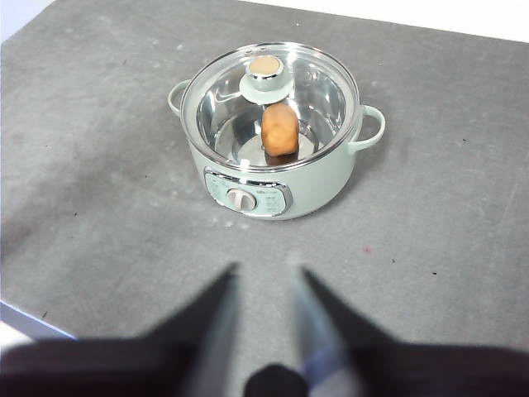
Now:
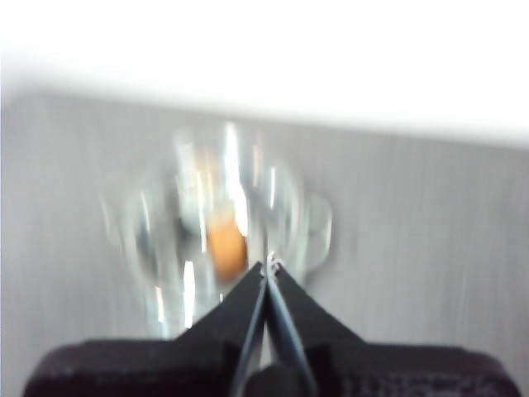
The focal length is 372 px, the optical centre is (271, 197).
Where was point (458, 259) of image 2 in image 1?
[513, 173]
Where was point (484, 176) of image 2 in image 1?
out of view
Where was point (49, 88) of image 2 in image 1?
out of view
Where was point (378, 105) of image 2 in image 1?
[449, 12]
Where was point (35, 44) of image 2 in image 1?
out of view
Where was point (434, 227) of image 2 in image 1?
[492, 141]
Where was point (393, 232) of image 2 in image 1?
[448, 144]
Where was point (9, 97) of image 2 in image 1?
out of view
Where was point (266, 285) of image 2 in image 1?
on the gripper
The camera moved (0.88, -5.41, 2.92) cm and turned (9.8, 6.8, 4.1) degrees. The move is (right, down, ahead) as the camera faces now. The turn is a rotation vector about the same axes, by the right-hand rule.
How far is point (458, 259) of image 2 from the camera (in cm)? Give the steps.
Match in image 1: (513, 173)
Lens distortion: small
Without the rotation = (513, 173) rotated by (-9.8, -6.8, -4.1) degrees = (454, 222)
Disparity in y = 222 - 259 = -37 px
Pixels from centre = 222 - 197 = 25 px
Depth = (focal length · move down - pixels from centre · move ahead) / disparity = (372 · (-5.41) - 25 · 2.92) / (-37) = (-2012.52 - 73) / (-37) = -2085.52 / (-37) = 56.4 cm
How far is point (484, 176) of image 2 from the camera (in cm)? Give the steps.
Match in image 1: out of view, so can't triangulate
Depth ≈ 67.3 cm
